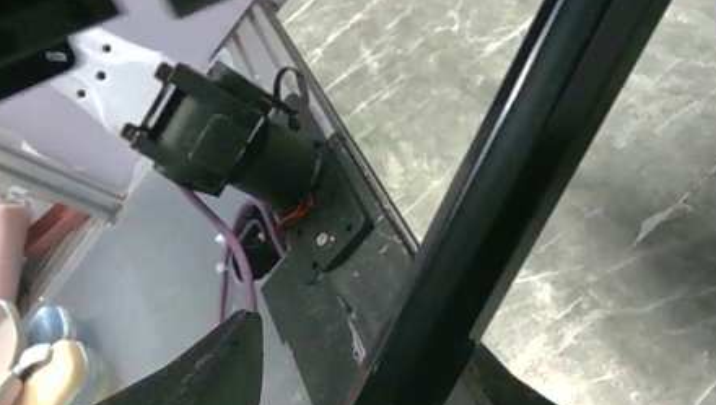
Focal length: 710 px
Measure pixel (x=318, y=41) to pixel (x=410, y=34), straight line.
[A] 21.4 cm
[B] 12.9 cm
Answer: B
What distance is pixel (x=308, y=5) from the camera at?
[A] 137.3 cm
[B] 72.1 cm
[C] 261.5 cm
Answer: B
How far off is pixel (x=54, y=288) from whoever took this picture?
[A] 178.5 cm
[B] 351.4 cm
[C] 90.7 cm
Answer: C
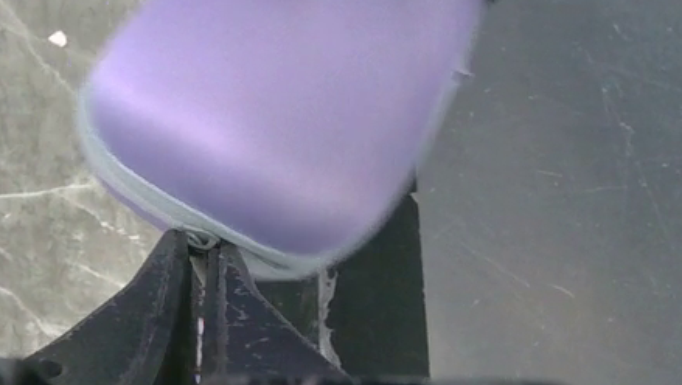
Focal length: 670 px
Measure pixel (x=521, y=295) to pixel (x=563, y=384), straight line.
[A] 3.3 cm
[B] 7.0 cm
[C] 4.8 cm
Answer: C
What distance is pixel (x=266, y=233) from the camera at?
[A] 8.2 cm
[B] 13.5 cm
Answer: B
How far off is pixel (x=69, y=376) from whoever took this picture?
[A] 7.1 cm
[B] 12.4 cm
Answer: A
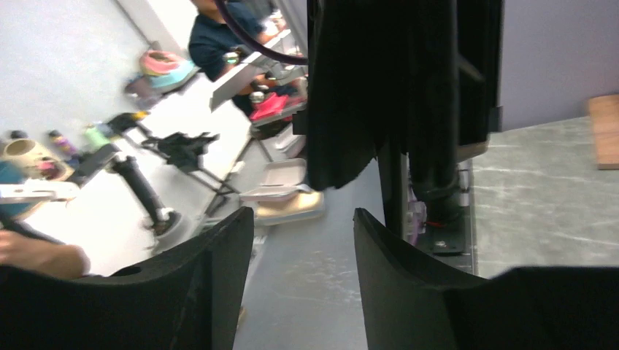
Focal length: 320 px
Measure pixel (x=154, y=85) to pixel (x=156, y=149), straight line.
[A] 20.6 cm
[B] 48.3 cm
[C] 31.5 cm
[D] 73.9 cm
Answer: D
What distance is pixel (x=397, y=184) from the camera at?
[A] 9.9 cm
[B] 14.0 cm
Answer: A
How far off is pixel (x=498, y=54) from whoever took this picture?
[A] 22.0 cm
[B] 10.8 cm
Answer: B
